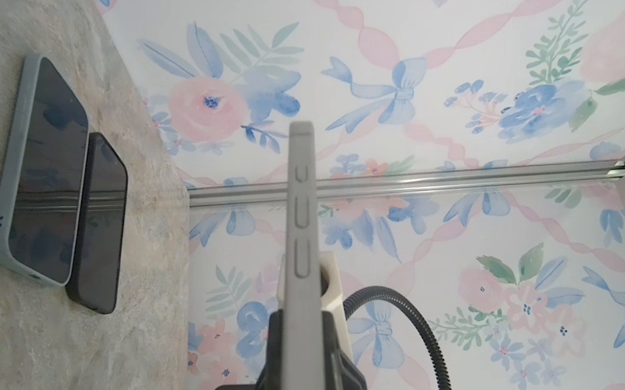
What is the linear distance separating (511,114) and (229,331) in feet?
2.093

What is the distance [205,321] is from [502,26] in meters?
0.661

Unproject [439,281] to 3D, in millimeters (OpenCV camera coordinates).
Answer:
(257, 170, 805)

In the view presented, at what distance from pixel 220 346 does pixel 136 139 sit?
40.3 centimetres

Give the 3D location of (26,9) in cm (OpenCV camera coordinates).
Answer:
(-20.8, -12.4, 30.1)

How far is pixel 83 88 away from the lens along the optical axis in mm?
375

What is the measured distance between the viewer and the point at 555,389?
2.355 feet

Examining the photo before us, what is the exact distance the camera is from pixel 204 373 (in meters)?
0.701

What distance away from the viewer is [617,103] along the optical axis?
0.747m

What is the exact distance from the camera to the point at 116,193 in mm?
394

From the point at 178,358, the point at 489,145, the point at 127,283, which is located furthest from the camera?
the point at 489,145

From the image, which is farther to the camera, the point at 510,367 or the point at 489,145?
the point at 489,145

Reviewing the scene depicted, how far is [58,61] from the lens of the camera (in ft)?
1.100

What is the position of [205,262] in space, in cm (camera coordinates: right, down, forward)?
(-22.1, 13.3, 79.4)

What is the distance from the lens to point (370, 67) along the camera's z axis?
1.985ft

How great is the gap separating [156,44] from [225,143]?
0.221 metres

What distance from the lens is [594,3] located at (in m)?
0.563

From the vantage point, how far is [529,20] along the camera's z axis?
22.47 inches

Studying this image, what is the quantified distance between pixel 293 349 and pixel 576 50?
71.3 centimetres

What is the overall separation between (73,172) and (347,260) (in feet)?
1.909

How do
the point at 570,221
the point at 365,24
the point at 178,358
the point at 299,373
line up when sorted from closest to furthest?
the point at 299,373
the point at 365,24
the point at 178,358
the point at 570,221

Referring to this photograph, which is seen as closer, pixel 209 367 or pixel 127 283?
pixel 127 283

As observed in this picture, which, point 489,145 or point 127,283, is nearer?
point 127,283
